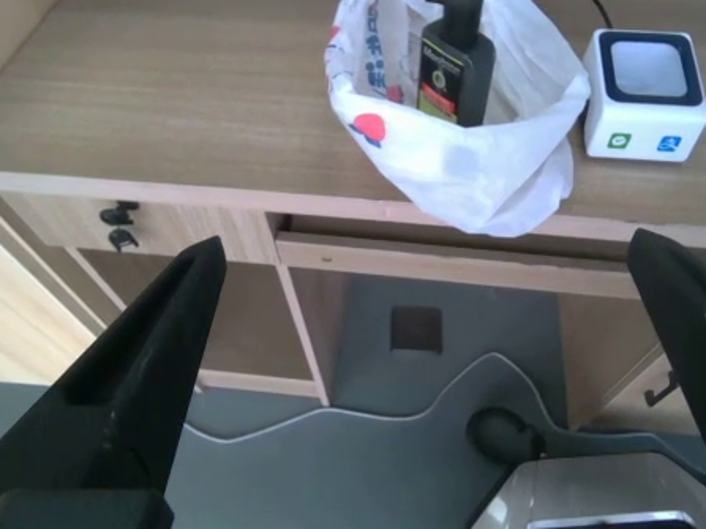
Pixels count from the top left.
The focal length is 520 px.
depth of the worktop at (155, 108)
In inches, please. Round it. Approximately 21 inches.
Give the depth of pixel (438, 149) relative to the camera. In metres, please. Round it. Its depth is about 0.39 metres.
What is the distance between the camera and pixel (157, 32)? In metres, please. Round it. I'd say 0.62 metres.
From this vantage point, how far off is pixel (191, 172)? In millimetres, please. 492 millimetres or so.
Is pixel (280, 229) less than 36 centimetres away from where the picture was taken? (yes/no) No
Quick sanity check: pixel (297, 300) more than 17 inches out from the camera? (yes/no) Yes
